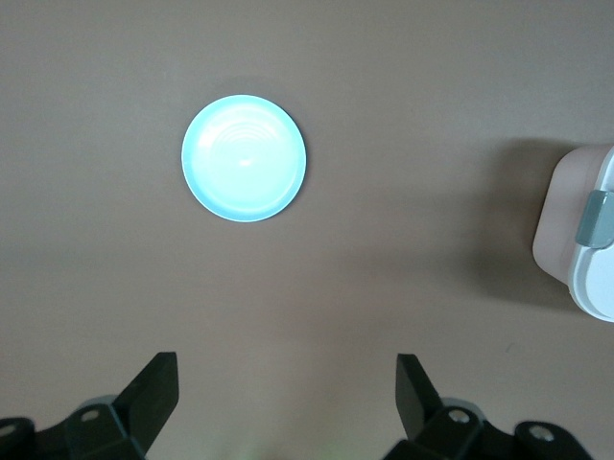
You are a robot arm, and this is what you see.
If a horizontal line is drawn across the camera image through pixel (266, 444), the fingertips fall above it.
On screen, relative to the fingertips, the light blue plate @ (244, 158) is higher.
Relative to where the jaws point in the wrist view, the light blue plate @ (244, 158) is 0.141 m up.
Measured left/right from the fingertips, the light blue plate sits 0.089 m left.
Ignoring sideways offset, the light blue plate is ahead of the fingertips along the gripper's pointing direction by 0.409 m.
